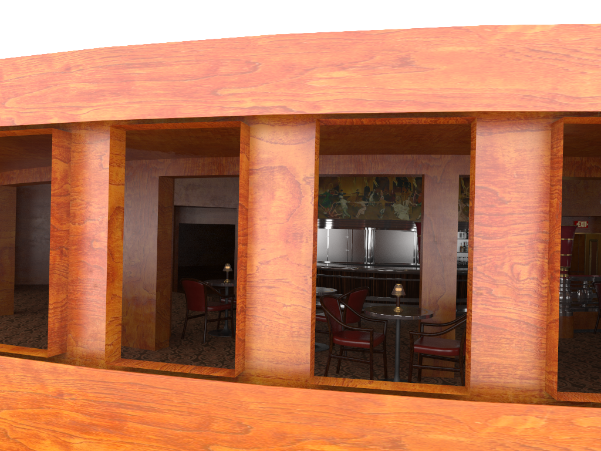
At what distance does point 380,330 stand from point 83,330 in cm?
515

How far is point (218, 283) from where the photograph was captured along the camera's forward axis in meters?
6.95

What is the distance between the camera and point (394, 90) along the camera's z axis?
2697 mm

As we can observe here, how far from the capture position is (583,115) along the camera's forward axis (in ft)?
9.12

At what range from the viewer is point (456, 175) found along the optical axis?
207 inches

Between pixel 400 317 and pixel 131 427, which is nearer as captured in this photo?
pixel 131 427

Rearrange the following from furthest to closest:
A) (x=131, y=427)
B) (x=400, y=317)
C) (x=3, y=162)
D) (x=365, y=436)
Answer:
(x=3, y=162)
(x=400, y=317)
(x=131, y=427)
(x=365, y=436)

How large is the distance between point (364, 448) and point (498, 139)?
180cm

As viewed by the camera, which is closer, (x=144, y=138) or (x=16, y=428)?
(x=16, y=428)

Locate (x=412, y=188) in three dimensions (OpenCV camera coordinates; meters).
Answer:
(3.19, -1.26, 14.79)

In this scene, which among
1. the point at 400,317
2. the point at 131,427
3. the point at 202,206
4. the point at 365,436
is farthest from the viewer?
the point at 202,206

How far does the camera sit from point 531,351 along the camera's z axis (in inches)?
110

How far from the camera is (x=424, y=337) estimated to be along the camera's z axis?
196 inches

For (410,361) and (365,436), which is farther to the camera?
(410,361)

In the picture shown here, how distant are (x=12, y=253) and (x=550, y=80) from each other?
8.29m

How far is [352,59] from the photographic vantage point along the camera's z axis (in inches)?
108

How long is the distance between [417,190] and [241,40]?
12.5 metres

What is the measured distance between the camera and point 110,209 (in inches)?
124

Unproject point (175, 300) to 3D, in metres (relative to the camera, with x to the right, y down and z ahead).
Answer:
(-2.49, 1.36, 10.38)

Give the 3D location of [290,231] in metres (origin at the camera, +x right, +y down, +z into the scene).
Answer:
(-0.06, -0.01, 3.02)

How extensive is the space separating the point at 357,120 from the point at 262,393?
1567 millimetres

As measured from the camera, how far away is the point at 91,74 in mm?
3100

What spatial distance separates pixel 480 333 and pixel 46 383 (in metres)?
2.59
